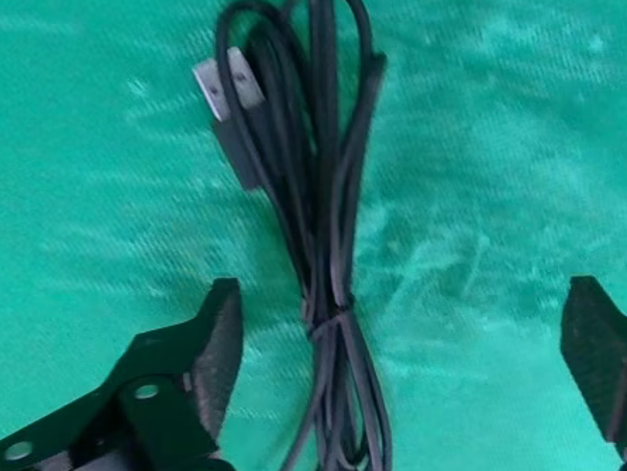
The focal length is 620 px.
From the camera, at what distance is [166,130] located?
135 mm

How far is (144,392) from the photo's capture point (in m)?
0.106

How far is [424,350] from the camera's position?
0.155m

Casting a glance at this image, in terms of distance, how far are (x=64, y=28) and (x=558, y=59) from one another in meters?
0.103

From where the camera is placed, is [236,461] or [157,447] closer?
[157,447]

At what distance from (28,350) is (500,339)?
115 mm

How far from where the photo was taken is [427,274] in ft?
0.486

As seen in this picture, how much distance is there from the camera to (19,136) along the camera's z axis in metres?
0.133

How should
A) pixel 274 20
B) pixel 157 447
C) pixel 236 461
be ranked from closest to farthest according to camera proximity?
pixel 157 447 < pixel 274 20 < pixel 236 461

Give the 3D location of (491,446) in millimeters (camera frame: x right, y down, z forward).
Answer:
(50, 59, 165)

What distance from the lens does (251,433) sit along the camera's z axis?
0.520ft

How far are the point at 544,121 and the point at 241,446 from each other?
0.111 m

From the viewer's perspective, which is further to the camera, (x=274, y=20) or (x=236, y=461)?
(x=236, y=461)

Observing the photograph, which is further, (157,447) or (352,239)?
(352,239)

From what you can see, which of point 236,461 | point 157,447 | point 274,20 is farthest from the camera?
point 236,461

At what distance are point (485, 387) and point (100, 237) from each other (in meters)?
0.103

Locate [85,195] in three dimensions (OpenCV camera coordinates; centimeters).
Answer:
(-4.9, -0.8, 13.8)

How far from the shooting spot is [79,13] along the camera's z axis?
0.416ft

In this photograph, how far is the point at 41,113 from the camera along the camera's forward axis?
13.2 centimetres

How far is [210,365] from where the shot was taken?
12.0 cm

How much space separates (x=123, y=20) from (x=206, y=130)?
0.085 feet

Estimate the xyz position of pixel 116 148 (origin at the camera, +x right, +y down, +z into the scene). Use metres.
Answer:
(-0.041, -0.018, 0.135)
